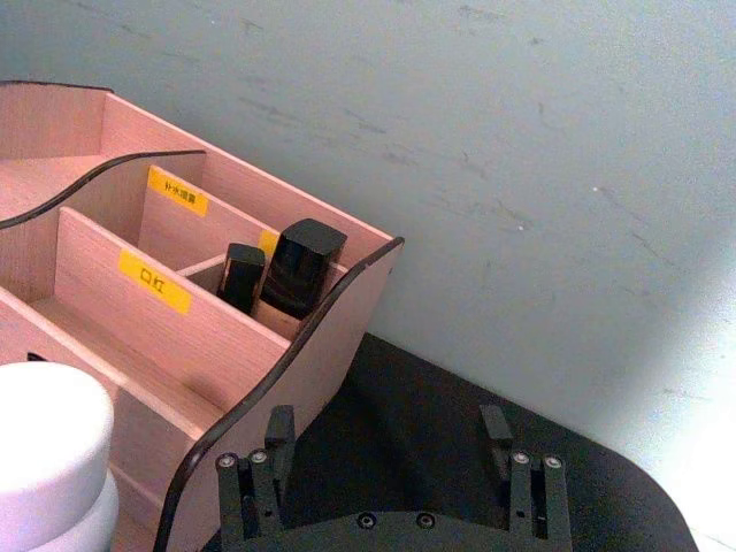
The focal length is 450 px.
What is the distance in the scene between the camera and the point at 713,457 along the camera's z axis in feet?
1.326

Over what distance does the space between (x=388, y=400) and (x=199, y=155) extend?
0.783 feet

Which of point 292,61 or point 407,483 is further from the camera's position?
point 292,61

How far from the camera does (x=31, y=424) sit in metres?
0.094

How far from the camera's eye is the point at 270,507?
120 mm

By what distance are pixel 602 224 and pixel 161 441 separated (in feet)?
1.128

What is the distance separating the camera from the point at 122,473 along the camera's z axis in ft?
0.646

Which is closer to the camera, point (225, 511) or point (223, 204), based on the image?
point (225, 511)

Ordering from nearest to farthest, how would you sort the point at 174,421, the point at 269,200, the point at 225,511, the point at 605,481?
the point at 225,511 < the point at 174,421 < the point at 269,200 < the point at 605,481

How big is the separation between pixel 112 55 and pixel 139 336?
32.3 centimetres

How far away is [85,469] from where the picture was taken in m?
0.096

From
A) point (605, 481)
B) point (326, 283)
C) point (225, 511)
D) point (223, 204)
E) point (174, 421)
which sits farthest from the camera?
point (605, 481)

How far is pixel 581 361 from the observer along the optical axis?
406 mm

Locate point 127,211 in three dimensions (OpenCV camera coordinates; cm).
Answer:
(-15.6, -4.3, 29.5)

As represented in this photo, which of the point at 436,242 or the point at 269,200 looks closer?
the point at 269,200

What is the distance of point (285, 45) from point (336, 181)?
0.120m

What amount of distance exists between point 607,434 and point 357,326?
0.288m

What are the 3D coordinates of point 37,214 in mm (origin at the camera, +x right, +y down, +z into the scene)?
(-176, -33, 241)

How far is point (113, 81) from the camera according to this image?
439 millimetres

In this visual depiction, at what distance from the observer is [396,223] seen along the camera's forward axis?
16.11 inches

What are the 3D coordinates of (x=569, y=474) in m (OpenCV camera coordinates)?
(0.170, 0.164, 0.372)

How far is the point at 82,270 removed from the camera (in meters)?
0.258

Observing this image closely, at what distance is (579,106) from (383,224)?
18.1 centimetres
